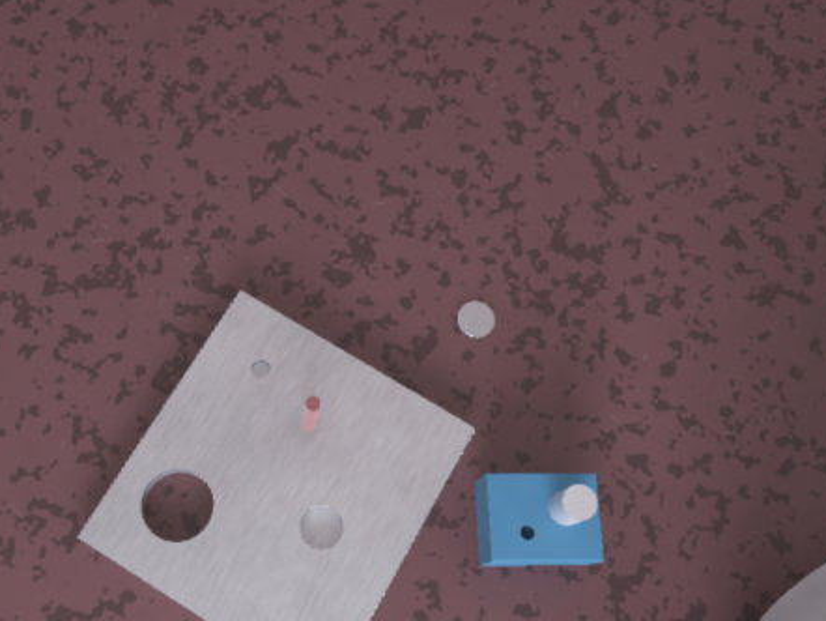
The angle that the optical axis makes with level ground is 71°.
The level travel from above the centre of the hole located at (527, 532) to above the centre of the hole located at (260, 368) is 7.0 inches.
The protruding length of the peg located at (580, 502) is 1.1 inches.
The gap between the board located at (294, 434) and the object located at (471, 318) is 2.1 inches.
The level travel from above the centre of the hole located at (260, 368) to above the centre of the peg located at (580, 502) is 7.5 inches.
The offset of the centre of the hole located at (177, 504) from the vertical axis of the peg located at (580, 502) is 8.5 inches.
